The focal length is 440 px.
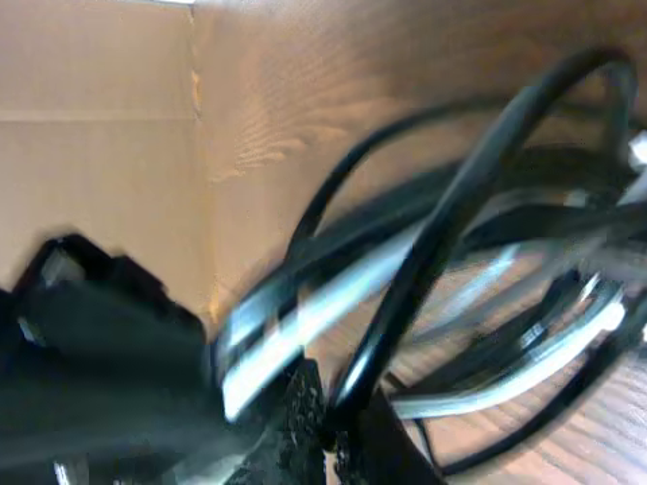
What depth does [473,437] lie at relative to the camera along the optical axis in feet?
0.77

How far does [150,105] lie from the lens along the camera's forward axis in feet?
2.57

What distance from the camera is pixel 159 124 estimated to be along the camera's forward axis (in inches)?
31.19

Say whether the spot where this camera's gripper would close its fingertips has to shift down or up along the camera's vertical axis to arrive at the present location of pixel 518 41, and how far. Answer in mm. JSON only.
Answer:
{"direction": "up", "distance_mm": 120}

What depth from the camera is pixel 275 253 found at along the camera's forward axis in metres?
0.51

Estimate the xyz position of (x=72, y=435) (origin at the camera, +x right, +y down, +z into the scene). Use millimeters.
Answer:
(-58, 45, 100)

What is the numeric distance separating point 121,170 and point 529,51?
743mm

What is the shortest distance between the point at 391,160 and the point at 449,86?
64 mm

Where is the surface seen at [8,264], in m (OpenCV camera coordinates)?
(-0.519, 0.037, 0.714)

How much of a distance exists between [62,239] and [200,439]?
9.7cm

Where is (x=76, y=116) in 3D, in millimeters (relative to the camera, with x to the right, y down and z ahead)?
(-421, -214, 736)

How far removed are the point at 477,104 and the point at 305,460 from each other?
19.1cm

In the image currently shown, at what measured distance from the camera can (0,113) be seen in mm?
691

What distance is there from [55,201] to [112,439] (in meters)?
0.76

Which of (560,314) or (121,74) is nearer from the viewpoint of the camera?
(560,314)

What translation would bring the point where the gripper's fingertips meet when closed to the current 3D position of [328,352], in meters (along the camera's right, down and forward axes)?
(0.005, 0.065, 0.302)

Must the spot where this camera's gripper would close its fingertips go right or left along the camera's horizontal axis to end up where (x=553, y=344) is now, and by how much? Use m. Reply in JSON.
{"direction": "right", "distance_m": 0.080}

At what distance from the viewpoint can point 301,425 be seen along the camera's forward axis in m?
0.07

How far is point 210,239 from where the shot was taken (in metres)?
0.85

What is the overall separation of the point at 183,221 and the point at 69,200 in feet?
0.63

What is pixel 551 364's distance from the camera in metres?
0.15

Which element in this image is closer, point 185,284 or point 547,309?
point 547,309

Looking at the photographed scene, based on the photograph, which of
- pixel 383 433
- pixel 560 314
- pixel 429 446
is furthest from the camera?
pixel 429 446

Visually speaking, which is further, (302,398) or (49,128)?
(49,128)

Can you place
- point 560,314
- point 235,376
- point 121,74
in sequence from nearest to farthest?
1. point 235,376
2. point 560,314
3. point 121,74

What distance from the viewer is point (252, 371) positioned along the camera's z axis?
0.09 metres

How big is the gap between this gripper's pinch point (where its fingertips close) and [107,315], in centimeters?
6.6
